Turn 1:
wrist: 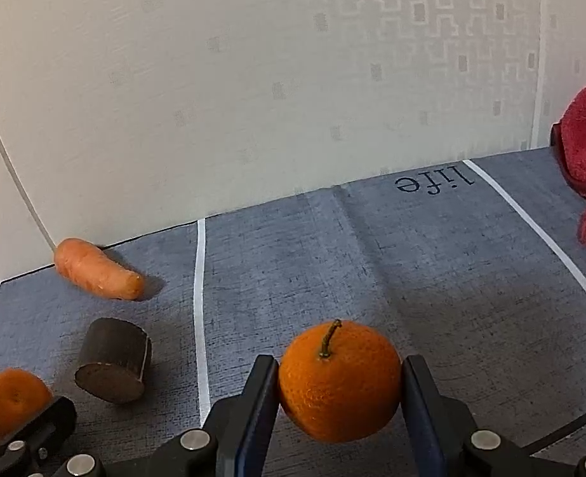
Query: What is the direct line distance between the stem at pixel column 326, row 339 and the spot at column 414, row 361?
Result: From the stem at pixel column 326, row 339 to the spot at column 414, row 361 it is 1 inch.
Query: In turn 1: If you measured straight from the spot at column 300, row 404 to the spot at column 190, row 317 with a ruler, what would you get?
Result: The estimated distance from the spot at column 190, row 317 to the spot at column 300, row 404 is 4 inches.
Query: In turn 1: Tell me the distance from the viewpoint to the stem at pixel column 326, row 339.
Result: The stem at pixel column 326, row 339 sits 4 inches from the camera.
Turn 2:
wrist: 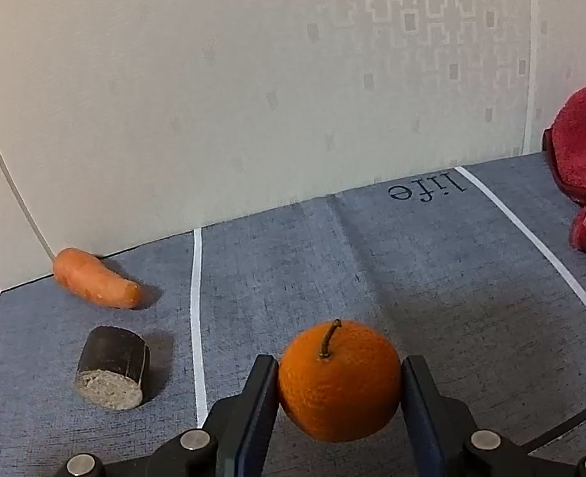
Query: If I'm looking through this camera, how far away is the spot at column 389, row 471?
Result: From the look of it, the spot at column 389, row 471 is 5 inches from the camera.
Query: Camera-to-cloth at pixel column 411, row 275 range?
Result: The range from the camera to the cloth at pixel column 411, row 275 is 8 inches.
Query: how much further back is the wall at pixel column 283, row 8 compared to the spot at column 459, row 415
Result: Subtracting the depth of the spot at column 459, row 415 from that of the wall at pixel column 283, row 8 gives 5 inches.
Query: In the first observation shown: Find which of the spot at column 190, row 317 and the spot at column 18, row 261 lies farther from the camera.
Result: Depth comparison of the spot at column 190, row 317 and the spot at column 18, row 261: the farther is the spot at column 18, row 261.
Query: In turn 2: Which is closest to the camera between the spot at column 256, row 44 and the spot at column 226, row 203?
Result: When the spot at column 256, row 44 and the spot at column 226, row 203 are compared by distance to the camera, the closer is the spot at column 256, row 44.
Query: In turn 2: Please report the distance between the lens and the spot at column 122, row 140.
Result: From where the picture was taken, the spot at column 122, row 140 is about 9 inches away.
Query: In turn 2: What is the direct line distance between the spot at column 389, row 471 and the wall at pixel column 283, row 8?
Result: Straight-line distance, the spot at column 389, row 471 to the wall at pixel column 283, row 8: 9 inches.
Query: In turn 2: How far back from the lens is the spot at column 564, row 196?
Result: Measured from the camera, the spot at column 564, row 196 is 9 inches away.
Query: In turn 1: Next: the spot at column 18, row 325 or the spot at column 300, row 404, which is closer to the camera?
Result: Between the spot at column 18, row 325 and the spot at column 300, row 404, the one closer to the camera is the spot at column 300, row 404.
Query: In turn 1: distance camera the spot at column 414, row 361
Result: The spot at column 414, row 361 lies at roughly 4 inches from the camera.
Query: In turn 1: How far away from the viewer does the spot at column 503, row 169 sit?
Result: The depth at the spot at column 503, row 169 is 10 inches.
